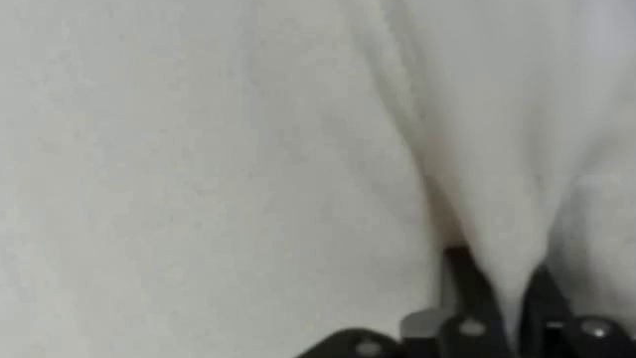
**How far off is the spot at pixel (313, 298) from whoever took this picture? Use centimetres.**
18.8 centimetres

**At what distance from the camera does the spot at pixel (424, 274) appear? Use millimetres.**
179 millimetres

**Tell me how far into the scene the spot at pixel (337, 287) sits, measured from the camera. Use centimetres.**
18.6 centimetres

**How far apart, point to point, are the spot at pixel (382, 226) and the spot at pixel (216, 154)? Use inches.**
1.9 inches

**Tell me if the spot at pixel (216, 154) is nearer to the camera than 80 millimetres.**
nope

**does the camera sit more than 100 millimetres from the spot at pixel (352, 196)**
yep

